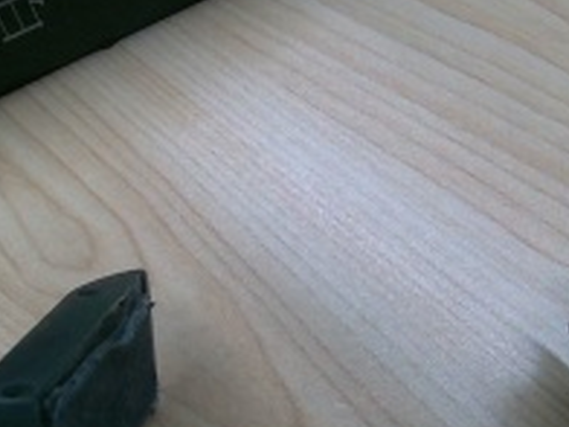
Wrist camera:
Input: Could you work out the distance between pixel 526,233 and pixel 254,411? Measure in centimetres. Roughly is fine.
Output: roughly 6 cm
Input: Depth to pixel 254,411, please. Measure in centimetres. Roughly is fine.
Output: roughly 10 cm
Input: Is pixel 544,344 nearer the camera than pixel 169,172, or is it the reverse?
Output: pixel 544,344
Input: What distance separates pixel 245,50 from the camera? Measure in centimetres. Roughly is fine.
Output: roughly 15 cm
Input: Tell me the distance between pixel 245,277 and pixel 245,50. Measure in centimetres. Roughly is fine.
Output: roughly 6 cm
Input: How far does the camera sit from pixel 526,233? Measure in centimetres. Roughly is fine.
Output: roughly 12 cm
